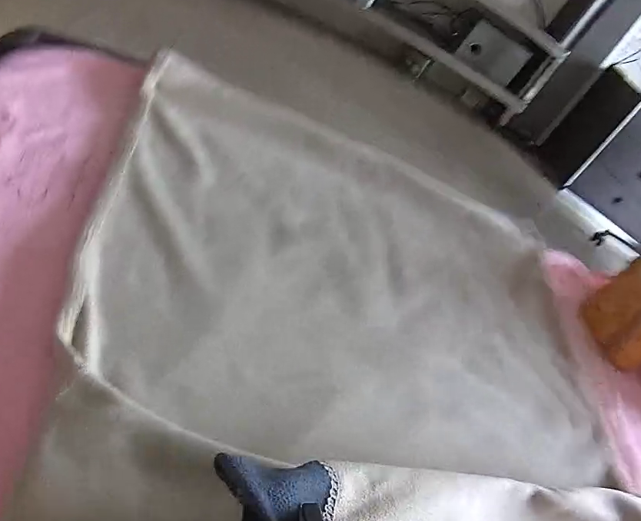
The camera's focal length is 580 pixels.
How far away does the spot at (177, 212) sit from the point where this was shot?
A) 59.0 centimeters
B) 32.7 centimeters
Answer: B
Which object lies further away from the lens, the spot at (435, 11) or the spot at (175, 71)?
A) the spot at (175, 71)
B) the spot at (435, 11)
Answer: B
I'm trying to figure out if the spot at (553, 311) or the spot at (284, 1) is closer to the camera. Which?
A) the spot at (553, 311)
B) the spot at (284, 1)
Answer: A
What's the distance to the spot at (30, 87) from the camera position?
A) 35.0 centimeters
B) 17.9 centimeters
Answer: A
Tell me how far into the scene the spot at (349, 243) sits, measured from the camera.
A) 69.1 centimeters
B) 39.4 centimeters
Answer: B
